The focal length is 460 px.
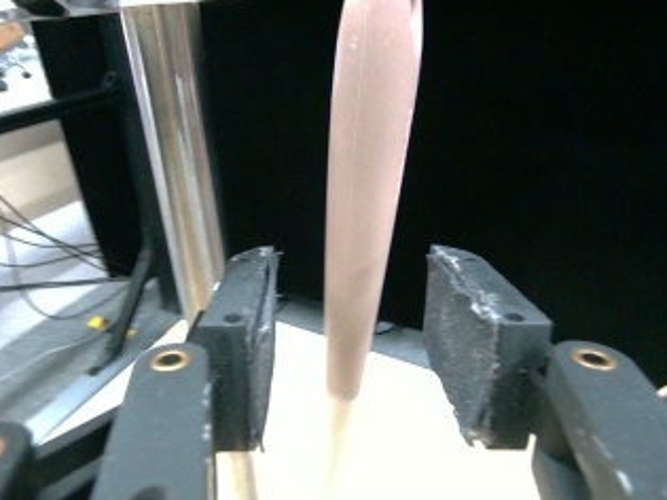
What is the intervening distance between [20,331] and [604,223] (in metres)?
1.749

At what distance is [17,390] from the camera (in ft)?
4.281

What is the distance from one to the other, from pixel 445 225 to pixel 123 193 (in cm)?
96.9

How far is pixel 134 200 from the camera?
142.6 cm

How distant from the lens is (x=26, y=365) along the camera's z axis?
139.2cm

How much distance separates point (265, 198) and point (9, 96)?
2.928 ft

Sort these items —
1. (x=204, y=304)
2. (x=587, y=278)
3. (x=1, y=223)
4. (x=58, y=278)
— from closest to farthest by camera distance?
(x=204, y=304), (x=587, y=278), (x=1, y=223), (x=58, y=278)

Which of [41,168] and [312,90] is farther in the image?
[41,168]

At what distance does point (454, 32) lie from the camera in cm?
87.9

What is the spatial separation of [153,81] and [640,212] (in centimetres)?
99.9

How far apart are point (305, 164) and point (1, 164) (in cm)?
98.7

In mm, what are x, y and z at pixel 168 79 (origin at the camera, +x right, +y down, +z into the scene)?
(-41, -42, 112)

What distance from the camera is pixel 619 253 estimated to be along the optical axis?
941mm

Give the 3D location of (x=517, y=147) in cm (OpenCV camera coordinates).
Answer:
(36.6, -20.5, 92.9)

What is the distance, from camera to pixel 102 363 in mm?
1409

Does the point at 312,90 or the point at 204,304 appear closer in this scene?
the point at 204,304

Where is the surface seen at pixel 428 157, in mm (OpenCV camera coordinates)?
(208, -202, 1017)

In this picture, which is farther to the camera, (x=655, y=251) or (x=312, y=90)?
(x=312, y=90)

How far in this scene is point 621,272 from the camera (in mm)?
955

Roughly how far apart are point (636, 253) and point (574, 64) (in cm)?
39.0

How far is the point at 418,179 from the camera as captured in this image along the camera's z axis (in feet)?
3.452

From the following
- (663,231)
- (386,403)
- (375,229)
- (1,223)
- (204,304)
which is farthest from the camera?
(1,223)

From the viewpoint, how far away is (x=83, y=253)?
1839 mm
